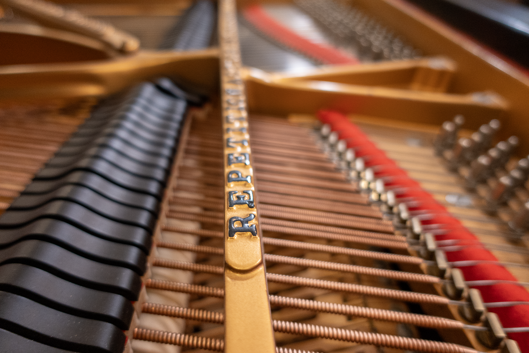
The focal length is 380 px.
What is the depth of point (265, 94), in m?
0.39
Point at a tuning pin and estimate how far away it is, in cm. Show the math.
Pixel: (500, 194)
Edges: (487, 212), (511, 178)
Size in pixels = √((511 − 487)² + (212 − 178)²) = 42 px
Real size ≈ 3.3 cm
Distance from the camera = focal length × real size ÷ size in pixels = 380 × 3.3 ÷ 42 = 29.9 cm
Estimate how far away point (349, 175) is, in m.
0.33
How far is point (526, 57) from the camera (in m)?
0.36
